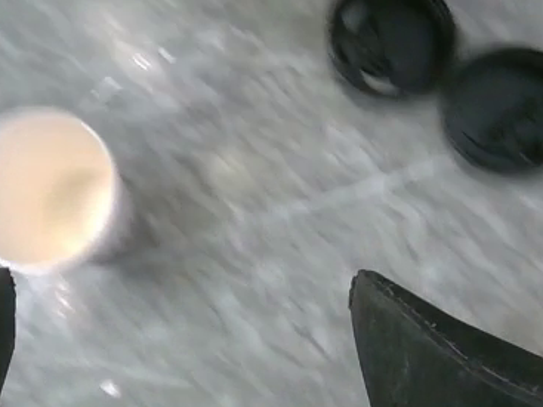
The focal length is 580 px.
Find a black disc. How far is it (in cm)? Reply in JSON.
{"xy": [514, 98], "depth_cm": 39.9}
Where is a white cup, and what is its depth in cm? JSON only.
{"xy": [61, 197], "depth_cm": 42.6}
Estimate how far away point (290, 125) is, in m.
0.418
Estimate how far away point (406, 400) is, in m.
0.109
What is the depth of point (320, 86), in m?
0.420
